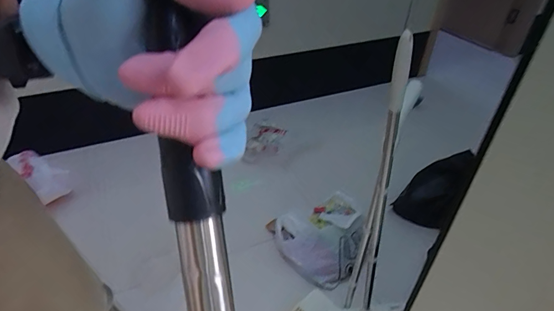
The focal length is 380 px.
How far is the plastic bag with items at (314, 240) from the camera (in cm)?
127.5
